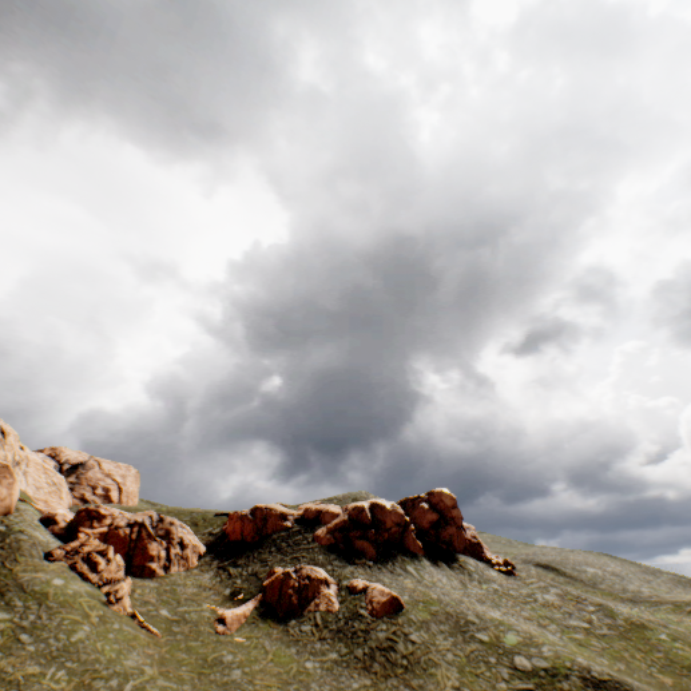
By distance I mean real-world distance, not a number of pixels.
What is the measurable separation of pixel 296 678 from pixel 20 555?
867 inches

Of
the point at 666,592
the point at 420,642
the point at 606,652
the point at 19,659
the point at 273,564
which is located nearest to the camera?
the point at 19,659

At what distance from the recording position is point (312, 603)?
3679 centimetres

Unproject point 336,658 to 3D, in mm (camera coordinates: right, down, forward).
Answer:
(-488, 21996, 31127)

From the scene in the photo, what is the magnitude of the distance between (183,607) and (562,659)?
29469mm

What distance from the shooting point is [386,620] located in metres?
34.0

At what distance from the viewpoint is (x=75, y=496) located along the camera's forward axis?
68893mm

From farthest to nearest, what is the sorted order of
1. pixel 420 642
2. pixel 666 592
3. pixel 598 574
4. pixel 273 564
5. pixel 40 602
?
pixel 598 574
pixel 666 592
pixel 273 564
pixel 420 642
pixel 40 602

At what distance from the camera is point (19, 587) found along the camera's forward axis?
30.0 metres

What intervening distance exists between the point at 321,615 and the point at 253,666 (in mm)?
7029

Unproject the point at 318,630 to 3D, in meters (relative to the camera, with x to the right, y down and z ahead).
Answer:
(-1.87, 21.91, 34.02)

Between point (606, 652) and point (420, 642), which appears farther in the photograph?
point (606, 652)

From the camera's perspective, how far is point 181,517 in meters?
60.2

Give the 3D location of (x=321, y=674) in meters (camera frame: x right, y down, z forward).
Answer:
(-1.42, 21.73, 29.36)

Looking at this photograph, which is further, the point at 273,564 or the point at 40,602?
the point at 273,564

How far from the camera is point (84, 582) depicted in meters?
33.7

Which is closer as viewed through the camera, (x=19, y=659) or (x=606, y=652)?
(x=19, y=659)

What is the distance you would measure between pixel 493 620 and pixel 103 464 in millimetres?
66444

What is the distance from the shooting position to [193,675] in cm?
2814

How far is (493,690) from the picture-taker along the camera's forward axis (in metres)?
28.7

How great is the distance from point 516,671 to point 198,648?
22.3 meters

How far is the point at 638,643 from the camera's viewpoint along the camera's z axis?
3758 cm

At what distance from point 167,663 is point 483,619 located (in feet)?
79.0
